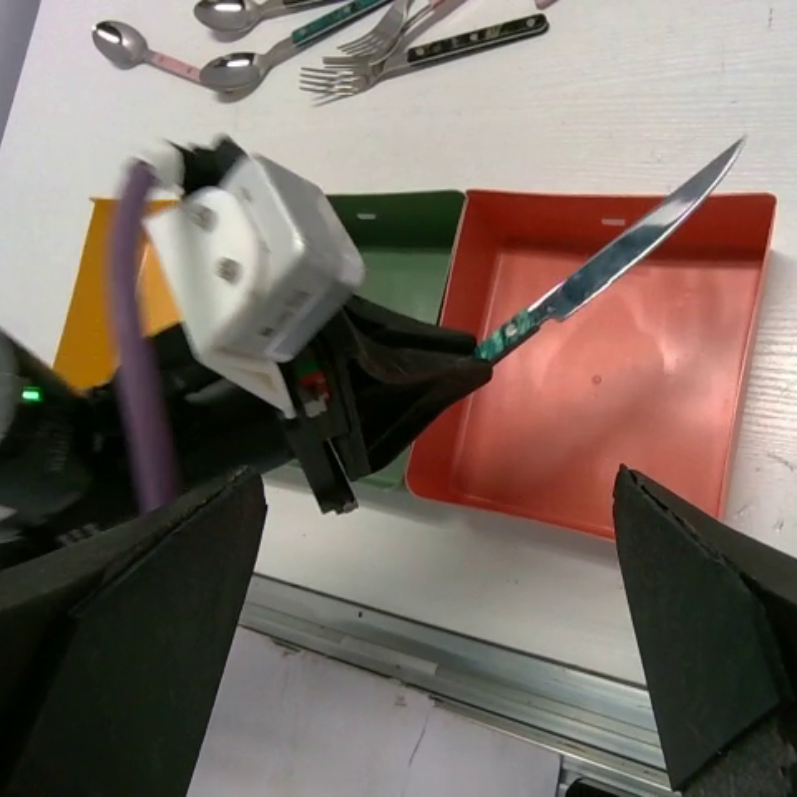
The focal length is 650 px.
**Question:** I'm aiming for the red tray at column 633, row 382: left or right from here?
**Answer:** It's right for the red tray at column 633, row 382.

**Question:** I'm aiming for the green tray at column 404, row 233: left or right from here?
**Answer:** It's left for the green tray at column 404, row 233.

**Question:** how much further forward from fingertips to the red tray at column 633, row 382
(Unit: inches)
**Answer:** The red tray at column 633, row 382 is 7.6in ahead.

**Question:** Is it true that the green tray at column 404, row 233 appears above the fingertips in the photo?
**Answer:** Yes.

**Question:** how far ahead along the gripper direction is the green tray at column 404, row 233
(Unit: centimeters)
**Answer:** 32.6cm more.

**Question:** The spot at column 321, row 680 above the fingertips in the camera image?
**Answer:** No.

